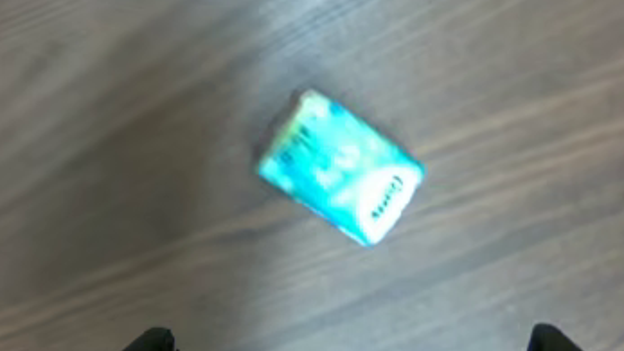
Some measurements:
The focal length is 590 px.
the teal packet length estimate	0.076m
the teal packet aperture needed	0.049m
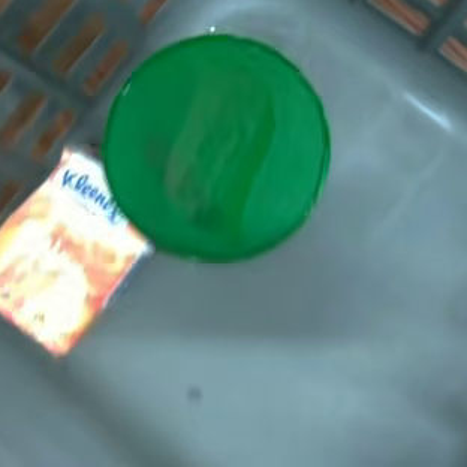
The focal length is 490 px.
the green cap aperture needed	0.068m
